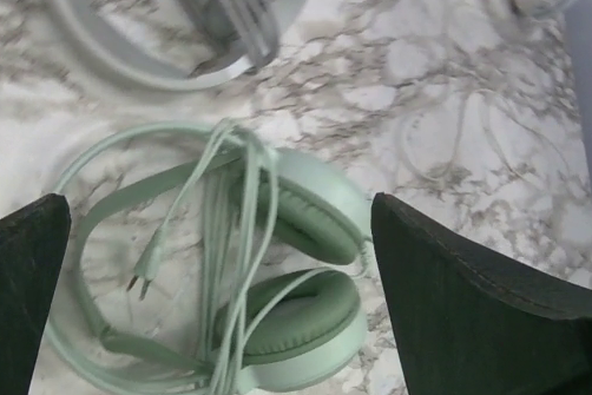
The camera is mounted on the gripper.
1. Could you tell me how far to the left or right the mint-green padded over-ear headset seen at x=271, y=349 is from the fingers? Answer in a sentence.
Lining my fingers up with the mint-green padded over-ear headset seen at x=271, y=349 takes a sideways move of 2.4 cm right.
2. How far must the jaws travel forward to reach the level of the mint-green padded over-ear headset seen at x=271, y=349? Answer in a sentence.
Projected onto the approach axis, the distance from the fingertips to the mint-green padded over-ear headset seen at x=271, y=349 comes to 2.1 cm.
